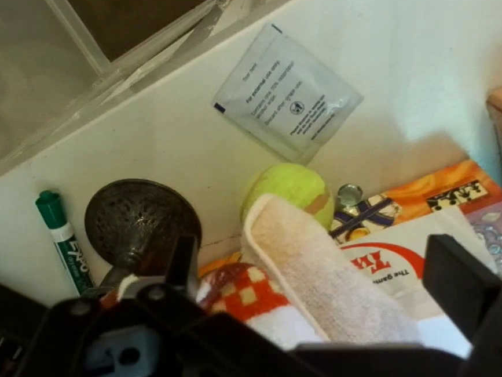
Judging from the image, how far is the dark metal goblet at (140, 223) from the tennis ball at (291, 185) (mm)? -> 125 millimeters.
Which has the larger distance to the camera, the wipe packet or the green marker? -> The green marker.
Tell me how wide the wipe packet is. In mm, please. -> 80 millimeters.
How much distance lies between the green marker at (62, 240) and the wipe packet at (289, 93), point to point (mm)? -> 204 millimeters.
Tell me how far into the scene the dark metal goblet sits, measured from the camera. In mm, please. -> 317 millimeters.
